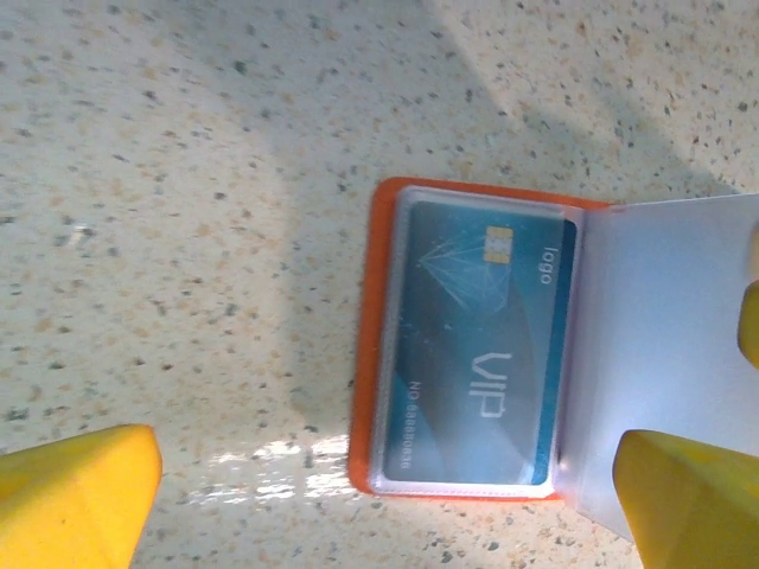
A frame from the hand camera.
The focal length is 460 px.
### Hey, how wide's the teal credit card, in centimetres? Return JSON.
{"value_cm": 5.6}

